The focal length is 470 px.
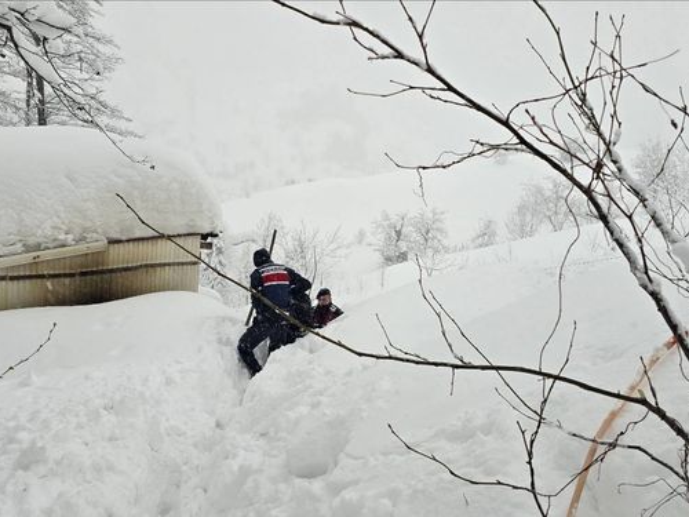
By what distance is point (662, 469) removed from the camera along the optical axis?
7.15 feet

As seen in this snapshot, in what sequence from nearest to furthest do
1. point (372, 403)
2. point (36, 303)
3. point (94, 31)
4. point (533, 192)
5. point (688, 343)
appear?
1. point (688, 343)
2. point (372, 403)
3. point (36, 303)
4. point (94, 31)
5. point (533, 192)

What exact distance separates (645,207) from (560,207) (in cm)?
3855

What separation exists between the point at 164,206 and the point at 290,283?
110 inches

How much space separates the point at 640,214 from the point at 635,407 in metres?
18.6

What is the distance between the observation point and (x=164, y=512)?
4.05 meters

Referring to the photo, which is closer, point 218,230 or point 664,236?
point 664,236

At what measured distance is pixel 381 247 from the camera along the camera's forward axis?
35.3 m

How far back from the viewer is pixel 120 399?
4.87 meters

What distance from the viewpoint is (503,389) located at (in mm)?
3374

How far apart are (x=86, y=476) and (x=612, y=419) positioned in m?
4.00

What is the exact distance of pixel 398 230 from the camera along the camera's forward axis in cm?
3390

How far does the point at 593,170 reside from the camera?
1.21 meters

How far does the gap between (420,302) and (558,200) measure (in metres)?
33.1

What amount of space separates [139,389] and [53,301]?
3.15 metres

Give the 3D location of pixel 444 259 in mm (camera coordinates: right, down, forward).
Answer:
(5371, 73, 24805)

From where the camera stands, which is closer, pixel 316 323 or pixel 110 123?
pixel 316 323

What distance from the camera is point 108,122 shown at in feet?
49.0

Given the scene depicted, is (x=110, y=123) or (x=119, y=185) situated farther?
(x=110, y=123)

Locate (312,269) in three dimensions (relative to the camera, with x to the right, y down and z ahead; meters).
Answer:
(-2.22, 0.77, 32.81)

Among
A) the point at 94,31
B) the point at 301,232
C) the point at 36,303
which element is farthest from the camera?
the point at 301,232

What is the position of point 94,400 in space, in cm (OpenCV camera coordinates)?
(-249, 142, 480)

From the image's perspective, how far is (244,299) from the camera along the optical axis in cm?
2967
